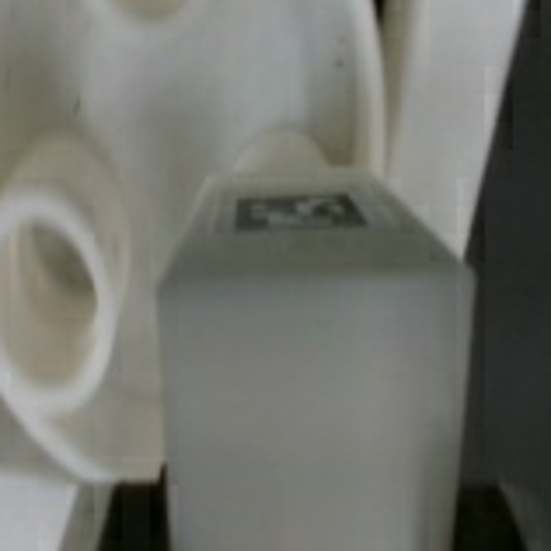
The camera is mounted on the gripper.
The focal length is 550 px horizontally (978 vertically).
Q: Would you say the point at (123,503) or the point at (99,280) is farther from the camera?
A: the point at (99,280)
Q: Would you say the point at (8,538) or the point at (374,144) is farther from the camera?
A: the point at (8,538)
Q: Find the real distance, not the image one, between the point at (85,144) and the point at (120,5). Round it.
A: approx. 3 cm
